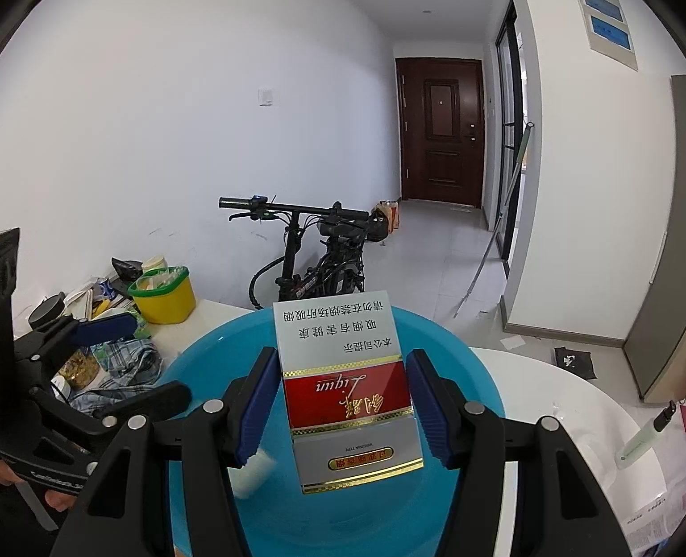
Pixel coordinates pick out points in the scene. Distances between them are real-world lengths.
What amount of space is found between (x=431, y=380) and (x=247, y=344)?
0.296 m

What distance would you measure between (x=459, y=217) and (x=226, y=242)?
304.5cm

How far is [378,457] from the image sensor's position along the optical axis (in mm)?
98

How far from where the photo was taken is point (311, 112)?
144.6cm

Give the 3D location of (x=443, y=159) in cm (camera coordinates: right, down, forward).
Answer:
(140.7, -167.3, 341.0)

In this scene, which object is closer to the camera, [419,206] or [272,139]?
[272,139]

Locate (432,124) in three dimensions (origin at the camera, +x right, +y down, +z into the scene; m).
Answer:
(1.233, -2.134, 3.216)

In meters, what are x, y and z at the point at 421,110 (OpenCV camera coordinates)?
(1.089, -2.327, 3.178)

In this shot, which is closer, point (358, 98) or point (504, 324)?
point (504, 324)

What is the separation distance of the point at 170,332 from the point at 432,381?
1.762 ft

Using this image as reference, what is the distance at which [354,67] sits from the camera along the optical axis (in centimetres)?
182.5

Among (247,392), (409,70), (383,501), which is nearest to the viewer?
(247,392)

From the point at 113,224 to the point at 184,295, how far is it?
40.6 cm

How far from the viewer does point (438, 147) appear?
3.356m

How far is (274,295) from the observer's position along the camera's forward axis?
4.699 ft

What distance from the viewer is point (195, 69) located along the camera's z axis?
673 millimetres

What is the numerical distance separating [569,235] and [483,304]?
0.812m

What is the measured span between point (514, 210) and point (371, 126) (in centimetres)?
156.2

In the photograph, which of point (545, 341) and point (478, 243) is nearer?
point (545, 341)

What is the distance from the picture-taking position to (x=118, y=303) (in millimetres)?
488

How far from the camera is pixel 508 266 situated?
2069 millimetres

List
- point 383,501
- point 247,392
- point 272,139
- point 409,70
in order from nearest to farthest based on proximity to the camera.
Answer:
point 247,392 → point 383,501 → point 272,139 → point 409,70

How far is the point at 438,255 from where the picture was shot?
7.804 ft
